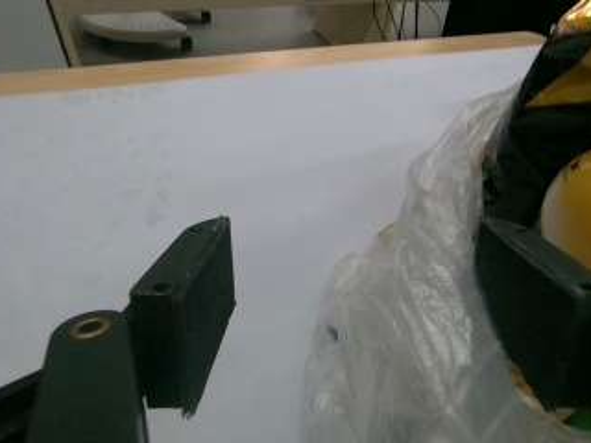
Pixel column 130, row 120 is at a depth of 336 mm.
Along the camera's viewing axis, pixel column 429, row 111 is 394 mm out.
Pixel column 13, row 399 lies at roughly 62 mm from the camera.
